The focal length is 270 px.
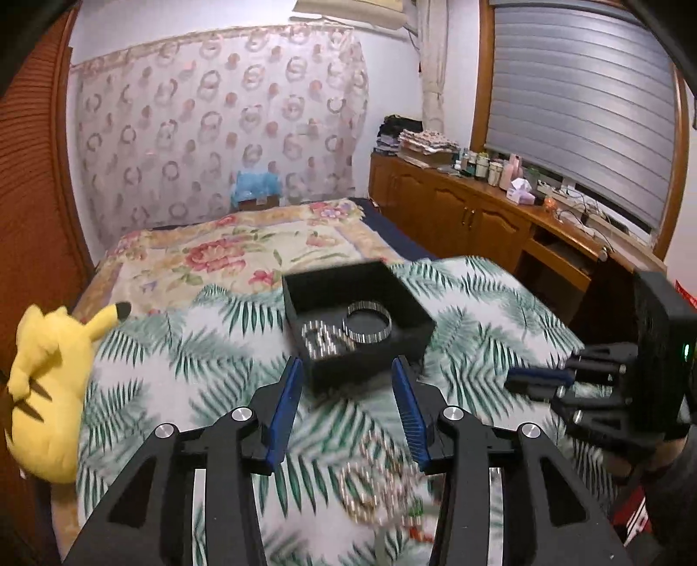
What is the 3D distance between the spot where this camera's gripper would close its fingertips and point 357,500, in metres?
0.13

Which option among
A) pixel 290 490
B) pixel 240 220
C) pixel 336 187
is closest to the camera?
pixel 290 490

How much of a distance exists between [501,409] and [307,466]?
0.669ft

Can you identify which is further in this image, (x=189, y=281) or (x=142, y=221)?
(x=142, y=221)

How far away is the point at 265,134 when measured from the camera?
5.480 feet

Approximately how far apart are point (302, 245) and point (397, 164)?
1237 millimetres

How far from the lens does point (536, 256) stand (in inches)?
41.14

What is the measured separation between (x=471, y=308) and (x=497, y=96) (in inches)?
76.05

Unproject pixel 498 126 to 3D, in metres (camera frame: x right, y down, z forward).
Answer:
(1.068, -1.215, 1.402)

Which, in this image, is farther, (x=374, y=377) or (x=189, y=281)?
(x=189, y=281)

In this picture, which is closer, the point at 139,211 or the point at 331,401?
the point at 331,401

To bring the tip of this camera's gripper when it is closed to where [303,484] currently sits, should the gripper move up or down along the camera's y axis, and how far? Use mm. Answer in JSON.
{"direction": "down", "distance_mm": 116}

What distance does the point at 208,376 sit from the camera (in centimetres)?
24.7

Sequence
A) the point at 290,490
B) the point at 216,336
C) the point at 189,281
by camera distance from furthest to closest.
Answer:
the point at 189,281 → the point at 216,336 → the point at 290,490

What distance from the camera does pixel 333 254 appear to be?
1043 millimetres

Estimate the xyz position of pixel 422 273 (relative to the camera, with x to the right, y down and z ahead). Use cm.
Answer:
(12.1, -3.8, 42.7)

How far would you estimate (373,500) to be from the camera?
6.57 inches

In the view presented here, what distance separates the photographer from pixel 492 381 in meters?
0.26

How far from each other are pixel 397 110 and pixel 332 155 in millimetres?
753

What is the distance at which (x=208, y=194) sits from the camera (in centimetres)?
172.2

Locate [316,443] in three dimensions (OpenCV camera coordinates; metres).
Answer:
(-0.027, 0.127, 0.207)

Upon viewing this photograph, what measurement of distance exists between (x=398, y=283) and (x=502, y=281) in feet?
0.85

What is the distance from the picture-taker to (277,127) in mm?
1672

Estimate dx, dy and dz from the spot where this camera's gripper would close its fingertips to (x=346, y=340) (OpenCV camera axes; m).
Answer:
(-0.002, 0.015, 0.167)

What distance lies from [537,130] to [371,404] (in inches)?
74.85

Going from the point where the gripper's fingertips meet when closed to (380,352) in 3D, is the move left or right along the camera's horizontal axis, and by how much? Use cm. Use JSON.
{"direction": "right", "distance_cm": 3.0}

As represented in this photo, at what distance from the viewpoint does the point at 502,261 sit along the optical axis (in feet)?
4.09
